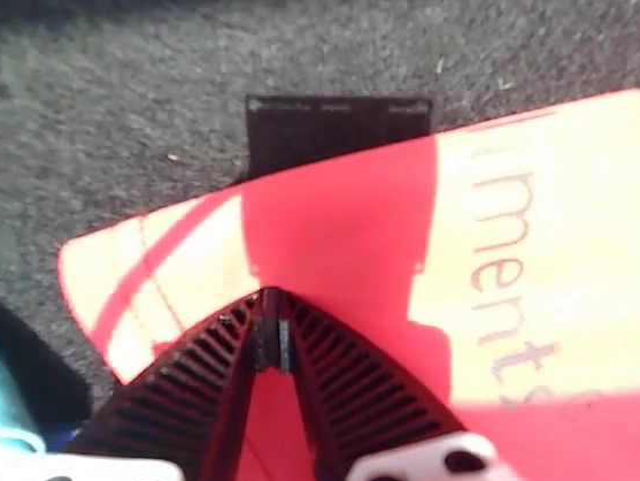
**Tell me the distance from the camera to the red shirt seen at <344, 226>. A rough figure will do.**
13 cm

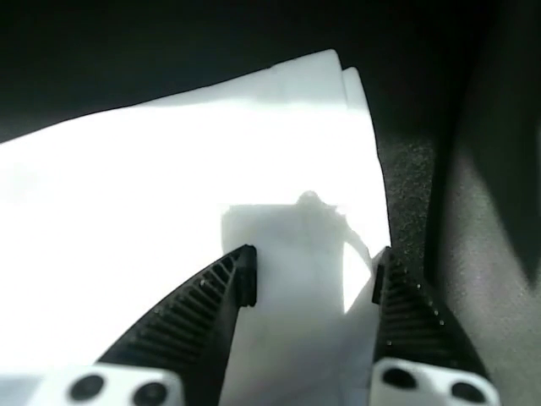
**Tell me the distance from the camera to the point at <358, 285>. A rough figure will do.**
13 cm

